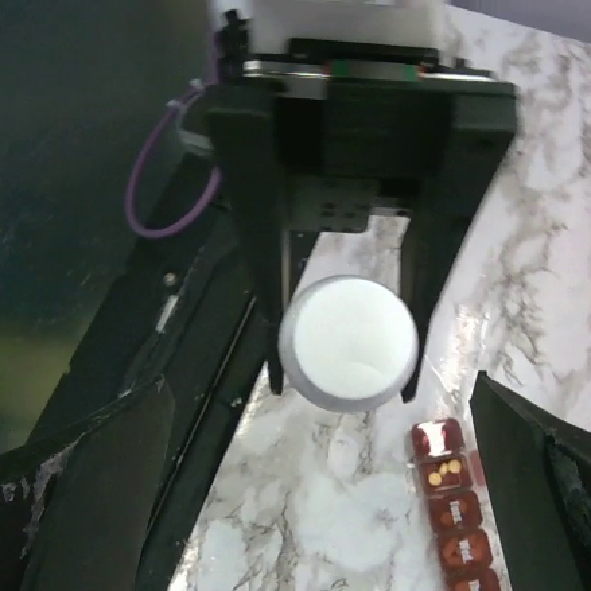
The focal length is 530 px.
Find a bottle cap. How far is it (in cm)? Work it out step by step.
Pixel: (350, 341)
Opposite edges: (281, 322), (415, 366)
Apparent size = sqrt((415 - 281)^2 + (366 - 322)^2) = 141 px
Real size: about 4.7 cm
Depth = focal length * real size / apparent size = 530 * 4.7 / 141 = 17.7 cm
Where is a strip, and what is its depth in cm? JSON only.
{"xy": [459, 540], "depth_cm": 39.7}
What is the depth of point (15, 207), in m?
0.513
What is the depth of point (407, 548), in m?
0.416
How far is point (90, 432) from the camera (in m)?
0.106
